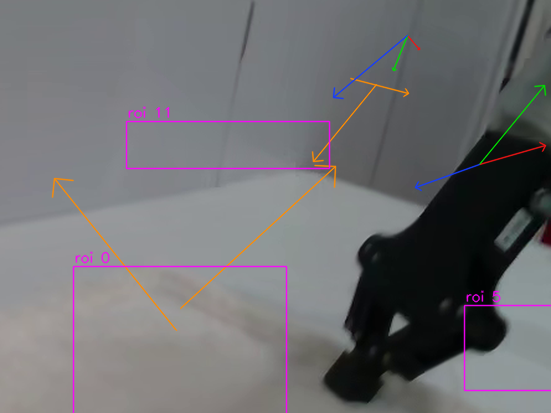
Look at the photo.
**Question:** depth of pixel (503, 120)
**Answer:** 14.4 in

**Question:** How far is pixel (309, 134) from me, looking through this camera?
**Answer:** 33.3 in

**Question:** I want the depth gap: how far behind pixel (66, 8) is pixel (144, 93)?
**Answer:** 3.7 in

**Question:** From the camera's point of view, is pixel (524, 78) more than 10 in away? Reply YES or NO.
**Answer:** YES

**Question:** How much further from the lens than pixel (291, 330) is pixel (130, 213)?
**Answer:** 6.0 in

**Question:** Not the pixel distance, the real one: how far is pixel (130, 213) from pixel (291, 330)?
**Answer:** 8.2 in

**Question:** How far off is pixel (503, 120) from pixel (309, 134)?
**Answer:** 19.2 in

